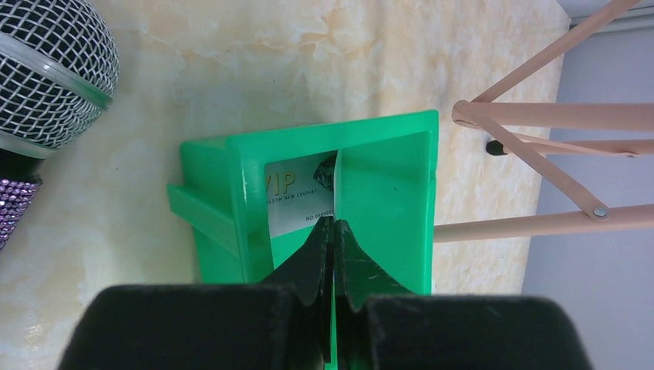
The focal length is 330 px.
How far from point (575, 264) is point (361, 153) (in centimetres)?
66.1

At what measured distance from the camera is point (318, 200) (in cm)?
21.2

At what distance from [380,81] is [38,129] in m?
0.22

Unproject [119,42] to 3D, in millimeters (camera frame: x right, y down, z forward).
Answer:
(-91, -61, 140)

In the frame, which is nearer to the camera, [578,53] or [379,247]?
[379,247]

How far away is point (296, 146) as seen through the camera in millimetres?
116

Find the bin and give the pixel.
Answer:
(224, 193)

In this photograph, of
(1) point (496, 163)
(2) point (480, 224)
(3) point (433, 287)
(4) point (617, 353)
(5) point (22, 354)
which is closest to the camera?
(5) point (22, 354)

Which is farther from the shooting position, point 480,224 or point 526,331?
point 480,224

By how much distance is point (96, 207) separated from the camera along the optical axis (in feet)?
0.47

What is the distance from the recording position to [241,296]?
3.3cm

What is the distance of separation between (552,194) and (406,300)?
0.76 meters

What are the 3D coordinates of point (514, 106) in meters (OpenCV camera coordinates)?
(0.150, -0.065, 0.274)

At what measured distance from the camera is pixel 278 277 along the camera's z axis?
83 mm

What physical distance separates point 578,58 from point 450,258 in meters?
0.50

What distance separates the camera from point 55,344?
14.3 cm

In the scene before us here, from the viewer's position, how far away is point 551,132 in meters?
0.65

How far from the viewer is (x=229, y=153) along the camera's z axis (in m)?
0.10

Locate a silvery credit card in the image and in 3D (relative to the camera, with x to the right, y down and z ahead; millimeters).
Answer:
(297,193), at (-21, 5, 200)
